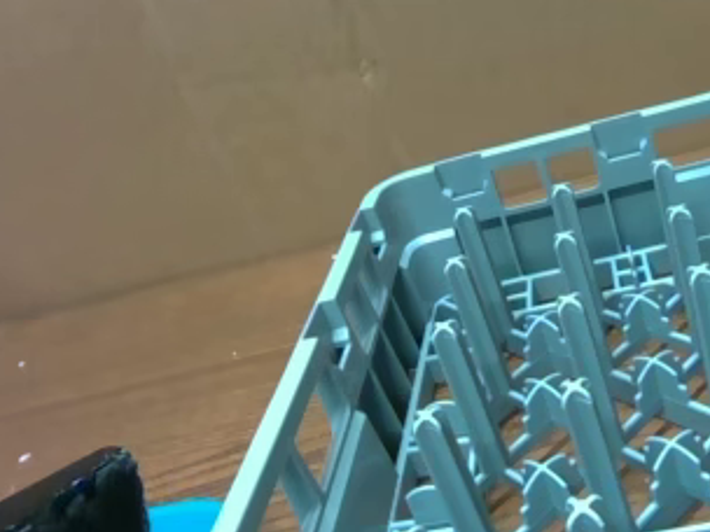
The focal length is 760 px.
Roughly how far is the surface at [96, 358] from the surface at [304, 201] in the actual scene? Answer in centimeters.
Around 20cm.

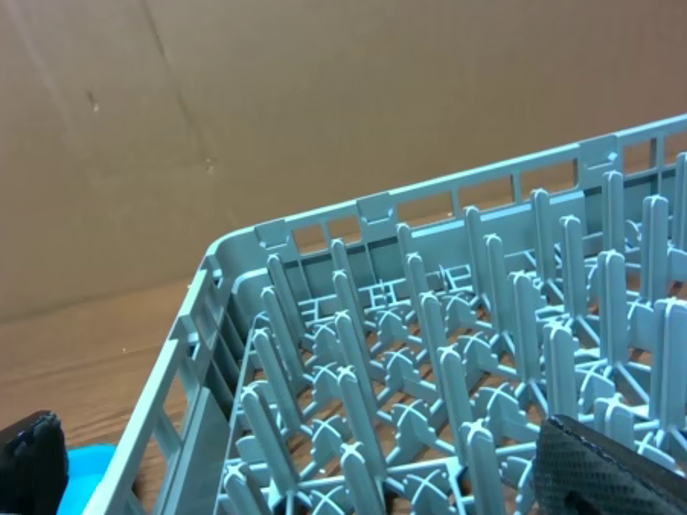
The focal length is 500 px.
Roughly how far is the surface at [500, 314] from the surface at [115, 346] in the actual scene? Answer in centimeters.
Around 41cm.

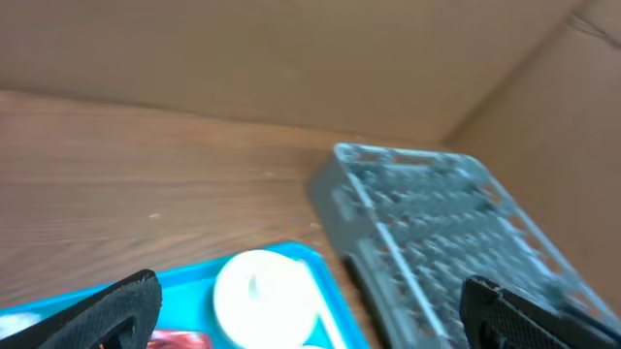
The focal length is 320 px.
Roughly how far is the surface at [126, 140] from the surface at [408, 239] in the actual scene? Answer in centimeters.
Around 49cm.

